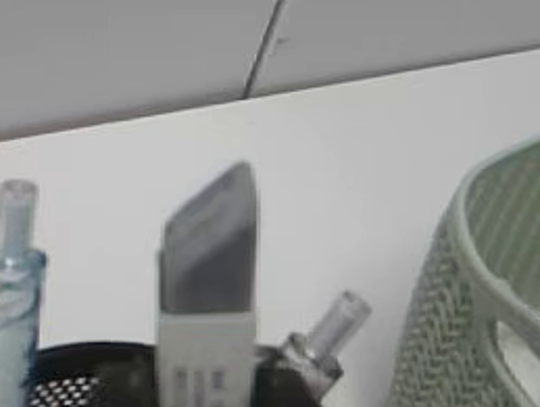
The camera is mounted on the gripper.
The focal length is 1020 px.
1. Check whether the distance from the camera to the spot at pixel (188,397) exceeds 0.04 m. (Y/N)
Y
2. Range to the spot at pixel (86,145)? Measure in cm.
Somewhere near 35.1 cm.
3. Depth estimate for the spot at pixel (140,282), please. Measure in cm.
It's 31.5 cm away.
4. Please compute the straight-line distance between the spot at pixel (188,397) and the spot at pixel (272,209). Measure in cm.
Close to 25.1 cm.
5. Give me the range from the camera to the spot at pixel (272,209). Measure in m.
Its depth is about 0.356 m.
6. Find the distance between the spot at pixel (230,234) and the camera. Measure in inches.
It's 4.0 in away.
